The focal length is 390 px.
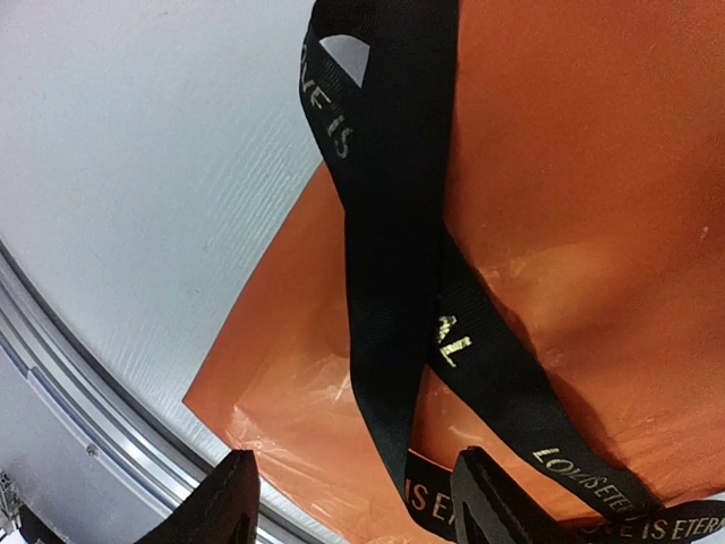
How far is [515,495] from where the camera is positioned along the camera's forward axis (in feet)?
0.221

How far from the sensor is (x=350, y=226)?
0.110 meters

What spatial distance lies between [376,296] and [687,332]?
0.084 metres

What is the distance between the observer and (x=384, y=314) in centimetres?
10.5

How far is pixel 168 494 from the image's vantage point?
241mm

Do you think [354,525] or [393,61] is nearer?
[393,61]

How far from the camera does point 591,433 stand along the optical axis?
3.84 inches

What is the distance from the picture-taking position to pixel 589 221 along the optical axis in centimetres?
7.5

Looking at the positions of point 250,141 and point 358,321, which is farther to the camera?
point 250,141

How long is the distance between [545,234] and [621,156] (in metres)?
0.026

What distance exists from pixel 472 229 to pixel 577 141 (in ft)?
0.107

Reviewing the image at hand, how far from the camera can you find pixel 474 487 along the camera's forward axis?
0.074 metres

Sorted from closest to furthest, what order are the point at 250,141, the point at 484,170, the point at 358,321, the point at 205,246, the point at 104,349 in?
the point at 484,170
the point at 358,321
the point at 250,141
the point at 205,246
the point at 104,349

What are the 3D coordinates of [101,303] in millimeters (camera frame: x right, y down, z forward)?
(-155, 19, 205)

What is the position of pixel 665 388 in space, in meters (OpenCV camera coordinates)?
(0.087, 0.032, 0.081)

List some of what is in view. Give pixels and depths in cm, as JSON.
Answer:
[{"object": "metal rail", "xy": [90, 397], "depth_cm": 22.9}]

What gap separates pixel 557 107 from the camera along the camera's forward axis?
0.075 meters

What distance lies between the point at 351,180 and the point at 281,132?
5.9 centimetres
